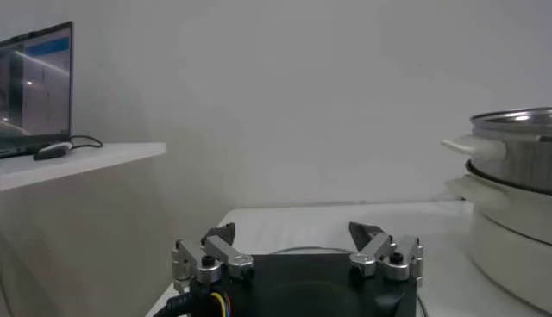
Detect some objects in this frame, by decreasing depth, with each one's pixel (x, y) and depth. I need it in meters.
black laptop: [36, 66]; 0.641 m
white shelf: [15, 172]; 0.332 m
white steamer pot: [522, 265]; 0.327 m
white steamer pot: [514, 147]; 0.319 m
white steamer pot: [529, 214]; 0.312 m

